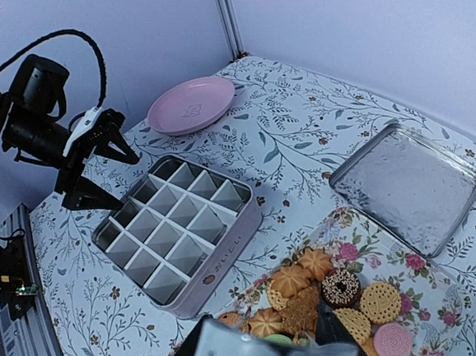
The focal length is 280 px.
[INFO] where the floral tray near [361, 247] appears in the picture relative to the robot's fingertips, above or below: above
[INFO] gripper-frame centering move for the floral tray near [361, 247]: right by 117mm / down by 121mm
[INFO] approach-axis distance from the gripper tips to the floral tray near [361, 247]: 194mm
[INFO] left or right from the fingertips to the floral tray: right
